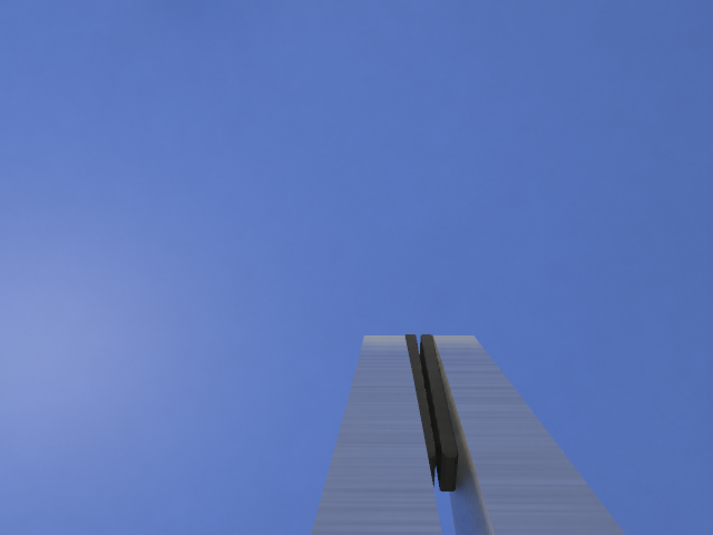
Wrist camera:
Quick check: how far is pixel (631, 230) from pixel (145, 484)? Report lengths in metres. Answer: 0.233 m.
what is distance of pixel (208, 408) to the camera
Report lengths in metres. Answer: 0.252 m.
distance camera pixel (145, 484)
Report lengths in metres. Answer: 0.251 m.
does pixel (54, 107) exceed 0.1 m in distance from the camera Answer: Yes.
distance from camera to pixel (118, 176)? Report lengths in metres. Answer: 0.264 m.
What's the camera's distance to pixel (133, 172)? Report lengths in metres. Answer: 0.264 m.
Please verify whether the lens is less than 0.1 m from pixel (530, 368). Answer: No.
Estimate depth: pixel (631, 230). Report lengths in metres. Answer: 0.250 m.
